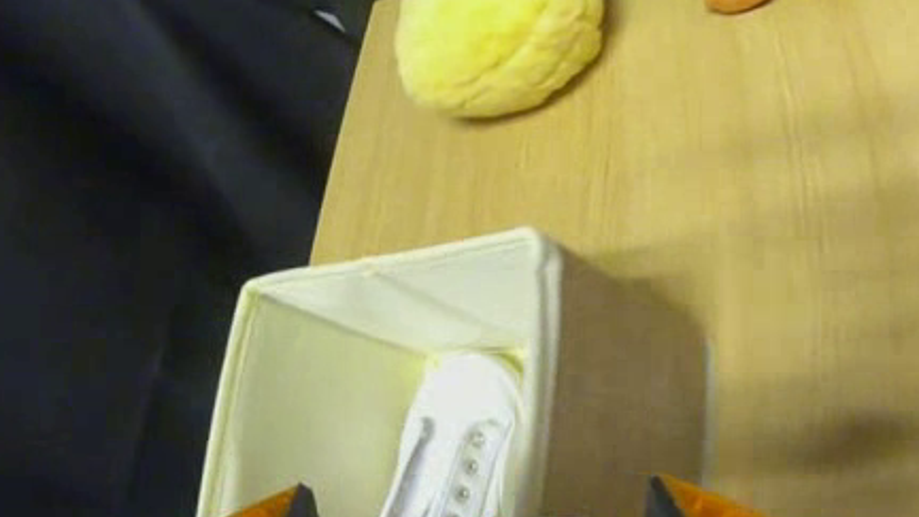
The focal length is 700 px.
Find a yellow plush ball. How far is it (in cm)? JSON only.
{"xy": [498, 7], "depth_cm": 44.6}
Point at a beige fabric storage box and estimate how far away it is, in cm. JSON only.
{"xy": [337, 330], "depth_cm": 38.9}
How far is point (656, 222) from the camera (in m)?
0.420
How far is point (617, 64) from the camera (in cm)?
49.1
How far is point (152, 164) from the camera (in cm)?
89.5
